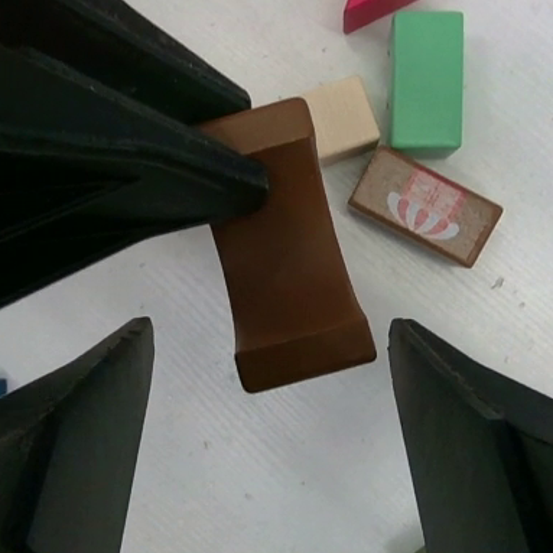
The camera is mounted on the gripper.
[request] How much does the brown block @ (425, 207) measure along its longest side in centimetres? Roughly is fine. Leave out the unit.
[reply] 6
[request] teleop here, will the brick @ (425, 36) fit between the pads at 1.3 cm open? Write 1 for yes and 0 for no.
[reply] 0
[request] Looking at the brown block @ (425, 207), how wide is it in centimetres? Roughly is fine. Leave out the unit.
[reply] 3
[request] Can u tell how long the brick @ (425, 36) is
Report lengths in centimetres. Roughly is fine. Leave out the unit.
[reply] 6
